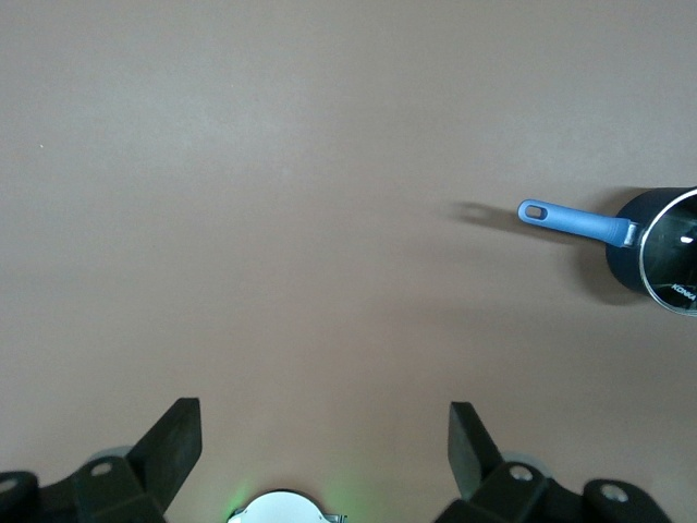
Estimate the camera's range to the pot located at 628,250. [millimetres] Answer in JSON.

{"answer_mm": 566}

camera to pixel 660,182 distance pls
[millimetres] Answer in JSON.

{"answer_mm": 612}

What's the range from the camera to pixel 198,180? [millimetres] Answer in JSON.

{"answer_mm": 608}

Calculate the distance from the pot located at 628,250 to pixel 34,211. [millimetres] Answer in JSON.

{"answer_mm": 846}

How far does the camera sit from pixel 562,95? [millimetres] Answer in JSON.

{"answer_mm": 588}

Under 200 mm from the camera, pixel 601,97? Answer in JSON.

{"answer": false}

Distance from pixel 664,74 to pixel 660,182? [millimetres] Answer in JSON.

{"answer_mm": 148}

